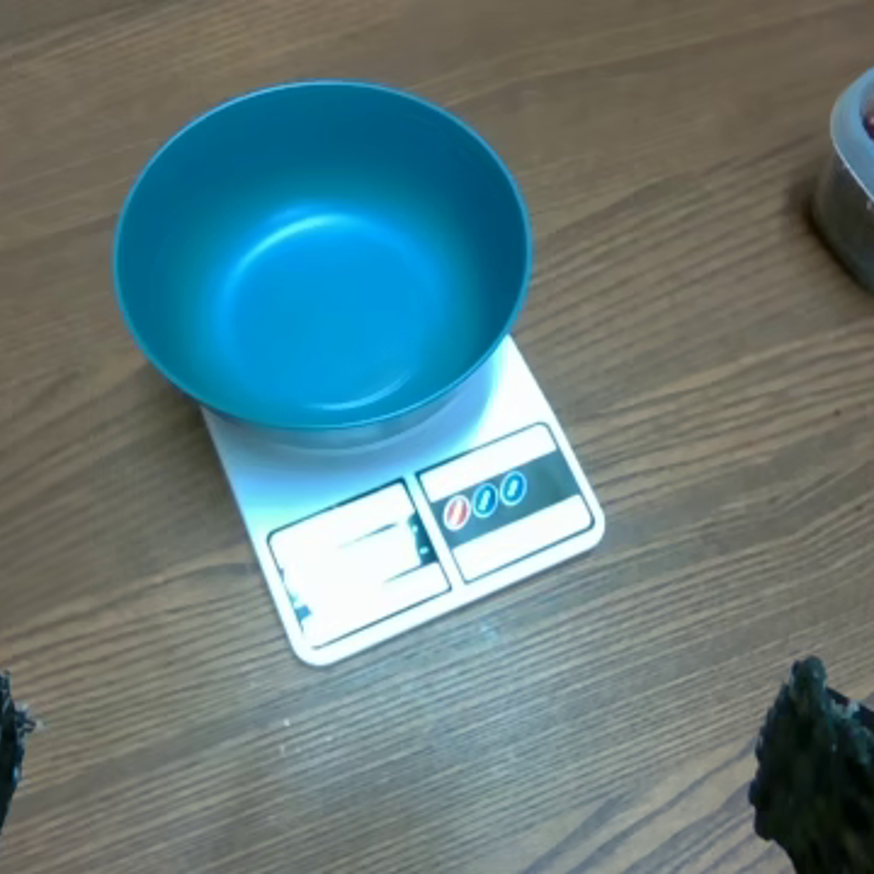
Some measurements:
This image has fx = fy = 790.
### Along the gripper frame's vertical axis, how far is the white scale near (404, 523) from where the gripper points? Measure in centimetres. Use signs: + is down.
11.9

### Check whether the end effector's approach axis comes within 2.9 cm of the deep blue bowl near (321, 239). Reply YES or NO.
NO

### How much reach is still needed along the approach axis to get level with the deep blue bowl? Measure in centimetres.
31.9

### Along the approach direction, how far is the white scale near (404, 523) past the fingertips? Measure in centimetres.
23.3

